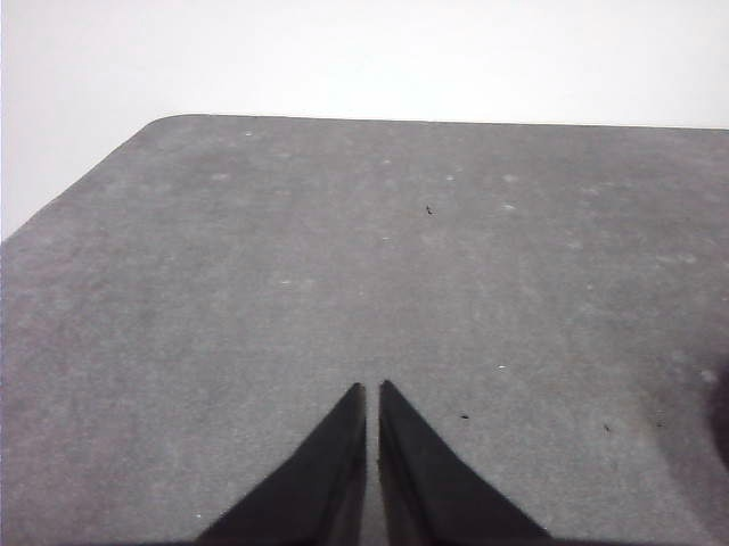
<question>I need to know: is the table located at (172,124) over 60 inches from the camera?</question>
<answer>no</answer>
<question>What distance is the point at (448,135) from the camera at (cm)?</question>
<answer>66.4 centimetres</answer>
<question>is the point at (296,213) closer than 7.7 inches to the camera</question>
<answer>no</answer>
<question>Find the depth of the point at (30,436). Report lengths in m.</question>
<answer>0.257 metres</answer>
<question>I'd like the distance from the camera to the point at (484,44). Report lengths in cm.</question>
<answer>65.3 centimetres</answer>
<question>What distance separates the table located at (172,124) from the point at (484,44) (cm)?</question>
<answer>41.2 centimetres</answer>
